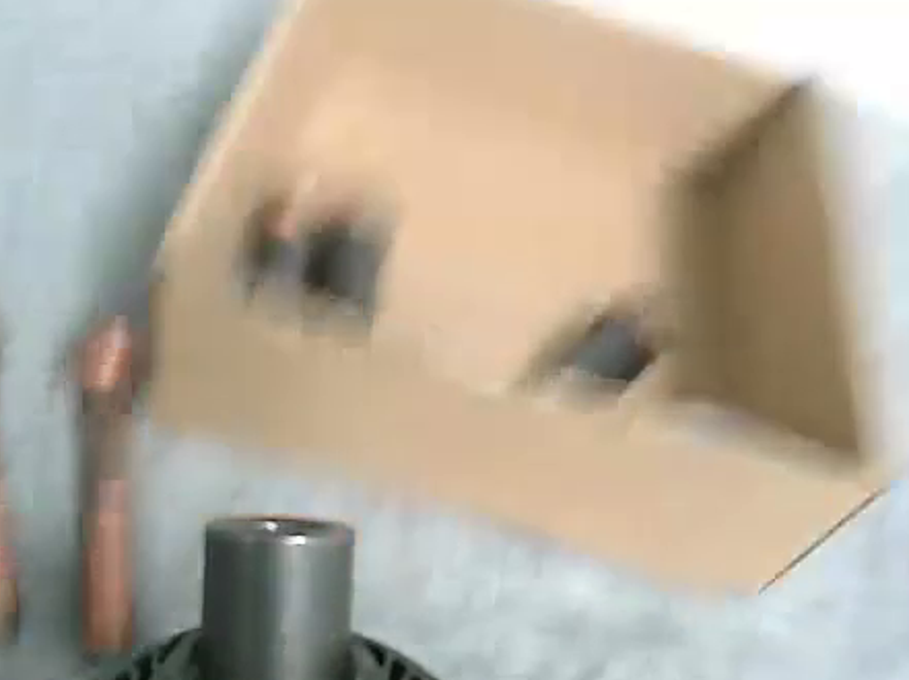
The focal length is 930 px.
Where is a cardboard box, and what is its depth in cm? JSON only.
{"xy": [551, 159], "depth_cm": 31.6}
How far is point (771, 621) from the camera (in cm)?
22.7
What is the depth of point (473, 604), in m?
0.213
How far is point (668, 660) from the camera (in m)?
0.215
